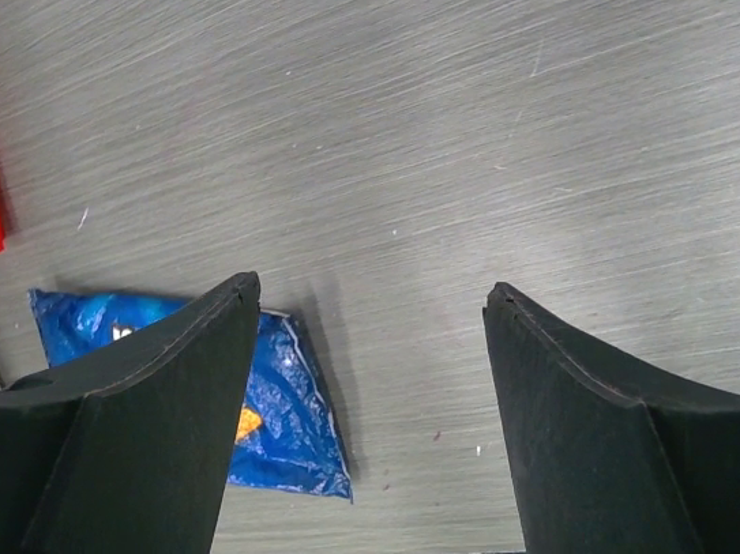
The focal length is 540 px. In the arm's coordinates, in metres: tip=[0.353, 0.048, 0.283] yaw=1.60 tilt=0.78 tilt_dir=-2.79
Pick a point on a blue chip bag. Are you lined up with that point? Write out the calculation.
Blue chip bag: pixel (288, 444)
Going straight down, the gripper lands at: (482, 201)
Error right in the image ≈ -0.157 m
Error up in the image ≈ -0.216 m
Image right, in the arm's axes = (cos(yaw), sin(yaw)) = (cos(1.60), sin(1.60)) = (-0.029, 1.000)
Image up, in the arm's axes = (-sin(yaw), cos(yaw)) = (-1.000, -0.029)
Move = error right · image right + error up · image up = -0.157 · (-0.029, 1.000) + (-0.216) · (-1.000, -0.029) = (0.221, -0.151) m
Goal = tip + move = (0.353, 0.048) + (0.221, -0.151) = (0.574, -0.103) m
Length of the move = √(0.221² + (-0.151)²) = 0.268 m
Lined up (within 0.02 m)? 0.268 ≥ 0.02, so no
